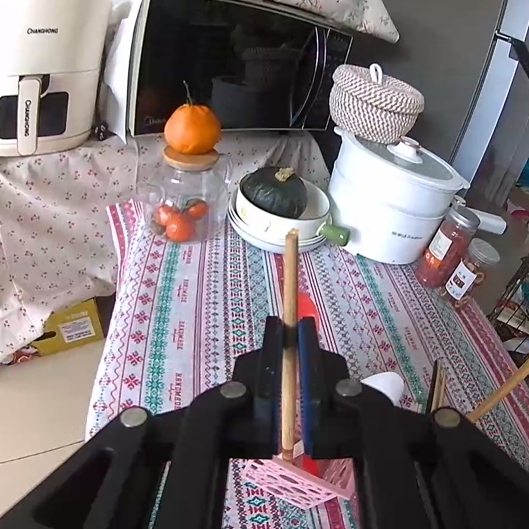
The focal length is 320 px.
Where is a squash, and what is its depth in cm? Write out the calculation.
Location: (275, 189)
Endpoints: (241, 180), (307, 197)
Size in pixels = √((307 - 241)² + (197 - 180)²) = 68 px
Real size ≈ 10.4 cm
Distance = focal length × real size / size in pixels = 320 × 10.4 / 68 = 48.9 cm
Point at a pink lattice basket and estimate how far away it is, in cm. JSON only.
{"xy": [281, 478], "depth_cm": 18.7}
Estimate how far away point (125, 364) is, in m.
0.285
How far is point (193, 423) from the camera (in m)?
0.062
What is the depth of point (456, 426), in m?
0.056
